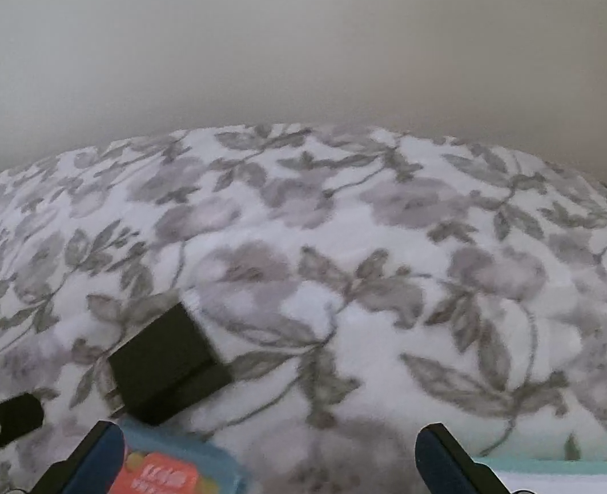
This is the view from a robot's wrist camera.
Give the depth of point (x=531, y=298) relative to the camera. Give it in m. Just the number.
0.180
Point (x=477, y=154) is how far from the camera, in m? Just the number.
0.282
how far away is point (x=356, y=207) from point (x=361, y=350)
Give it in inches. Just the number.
4.3
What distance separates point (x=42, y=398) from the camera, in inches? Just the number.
6.4
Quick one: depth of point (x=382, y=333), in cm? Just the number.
17.2
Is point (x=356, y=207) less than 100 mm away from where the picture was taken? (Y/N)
N
